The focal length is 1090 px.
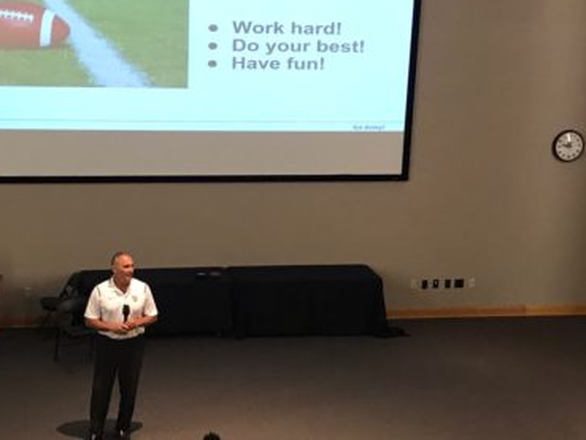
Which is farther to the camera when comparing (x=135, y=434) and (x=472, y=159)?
(x=472, y=159)

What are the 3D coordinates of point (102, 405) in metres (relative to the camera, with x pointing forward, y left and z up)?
(8.19, 1.46, -1.42)

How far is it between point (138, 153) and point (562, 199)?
473 cm

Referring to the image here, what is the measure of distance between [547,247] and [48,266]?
5.51 m

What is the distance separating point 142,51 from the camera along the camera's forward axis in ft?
36.4

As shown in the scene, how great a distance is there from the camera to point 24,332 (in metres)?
11.1

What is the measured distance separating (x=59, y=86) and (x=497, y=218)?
498 centimetres

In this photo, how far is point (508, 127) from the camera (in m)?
12.2

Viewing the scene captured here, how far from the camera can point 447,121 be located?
12.0 m

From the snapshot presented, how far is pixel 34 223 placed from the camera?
1116 centimetres

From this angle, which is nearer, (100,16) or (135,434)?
(135,434)

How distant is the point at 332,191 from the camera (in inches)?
467

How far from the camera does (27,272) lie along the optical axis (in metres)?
11.2

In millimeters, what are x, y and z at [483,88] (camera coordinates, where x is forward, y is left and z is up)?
(12042, -2010, 1388)

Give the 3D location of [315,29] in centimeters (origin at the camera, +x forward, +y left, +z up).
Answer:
(1149, -21, 195)

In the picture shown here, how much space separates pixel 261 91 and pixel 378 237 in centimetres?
207

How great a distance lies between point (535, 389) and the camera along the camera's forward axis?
9.94m

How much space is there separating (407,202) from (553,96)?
1.92m

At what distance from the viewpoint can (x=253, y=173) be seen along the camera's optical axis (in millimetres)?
11607

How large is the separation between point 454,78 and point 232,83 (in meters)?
2.40
